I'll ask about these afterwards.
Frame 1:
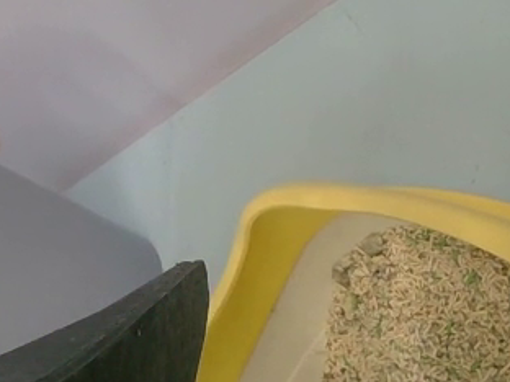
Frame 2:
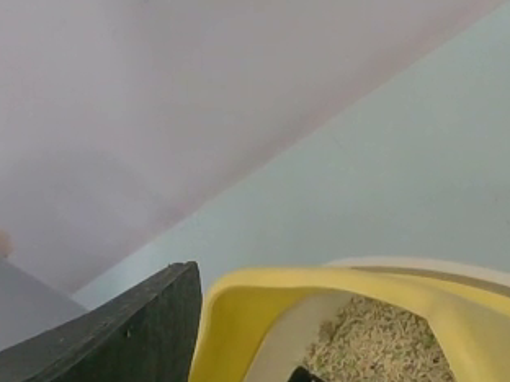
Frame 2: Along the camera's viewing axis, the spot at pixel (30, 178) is 83.2 centimeters out.
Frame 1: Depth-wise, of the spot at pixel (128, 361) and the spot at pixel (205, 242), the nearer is the spot at pixel (128, 361).
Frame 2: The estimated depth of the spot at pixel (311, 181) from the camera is 69.5 centimeters.
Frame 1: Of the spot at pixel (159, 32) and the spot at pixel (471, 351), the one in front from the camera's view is the spot at pixel (471, 351).
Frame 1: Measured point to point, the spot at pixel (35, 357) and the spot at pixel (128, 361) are 1.5 centimeters apart.
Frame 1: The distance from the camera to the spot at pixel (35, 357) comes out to 9.5 centimeters.
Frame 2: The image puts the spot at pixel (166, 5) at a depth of 65.8 centimeters.
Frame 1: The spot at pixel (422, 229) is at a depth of 40.3 centimeters.
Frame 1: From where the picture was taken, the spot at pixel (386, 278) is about 42.5 centimeters away.
